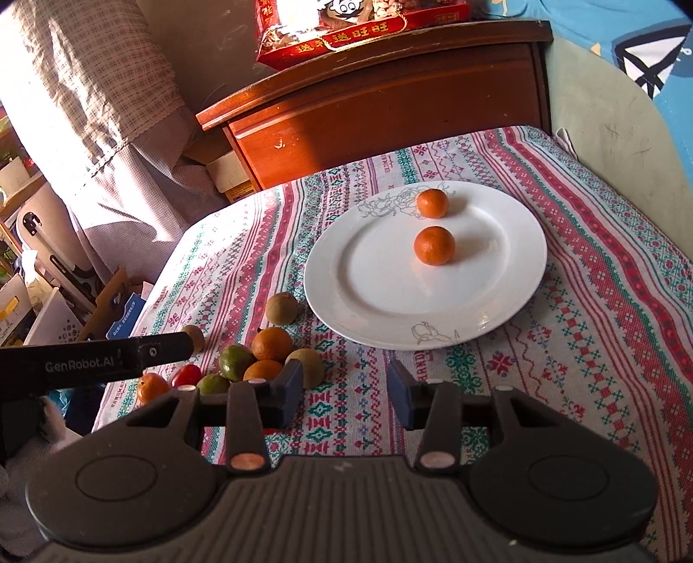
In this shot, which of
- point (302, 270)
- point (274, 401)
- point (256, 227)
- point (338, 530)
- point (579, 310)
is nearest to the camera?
point (338, 530)

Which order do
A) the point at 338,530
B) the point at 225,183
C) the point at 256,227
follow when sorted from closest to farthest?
the point at 338,530 → the point at 256,227 → the point at 225,183

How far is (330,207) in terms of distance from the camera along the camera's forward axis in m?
0.376

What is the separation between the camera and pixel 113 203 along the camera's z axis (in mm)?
526

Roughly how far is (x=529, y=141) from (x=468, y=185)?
6.08 inches

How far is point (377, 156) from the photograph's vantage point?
40.6cm

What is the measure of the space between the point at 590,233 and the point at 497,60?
259 mm

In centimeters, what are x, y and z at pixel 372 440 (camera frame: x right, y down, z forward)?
(1.8, 8.8, 17.5)

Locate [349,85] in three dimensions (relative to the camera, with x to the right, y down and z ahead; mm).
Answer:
(10, -261, 351)

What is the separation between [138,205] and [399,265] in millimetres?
558

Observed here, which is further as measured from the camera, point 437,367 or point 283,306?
point 283,306

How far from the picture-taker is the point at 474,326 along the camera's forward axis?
190mm

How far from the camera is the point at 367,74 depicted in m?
0.337

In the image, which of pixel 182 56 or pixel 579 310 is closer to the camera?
pixel 579 310

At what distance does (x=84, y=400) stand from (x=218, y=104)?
705 millimetres

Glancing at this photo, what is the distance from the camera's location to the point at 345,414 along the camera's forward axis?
194 mm

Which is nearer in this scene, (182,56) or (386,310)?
(386,310)

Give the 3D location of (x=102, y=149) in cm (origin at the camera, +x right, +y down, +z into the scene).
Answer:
(-46.6, -27.7, 45.4)

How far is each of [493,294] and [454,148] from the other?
257mm

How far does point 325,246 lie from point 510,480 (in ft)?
0.904

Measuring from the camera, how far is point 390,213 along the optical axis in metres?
0.319

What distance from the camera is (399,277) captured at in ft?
0.841

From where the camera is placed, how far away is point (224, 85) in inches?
27.69
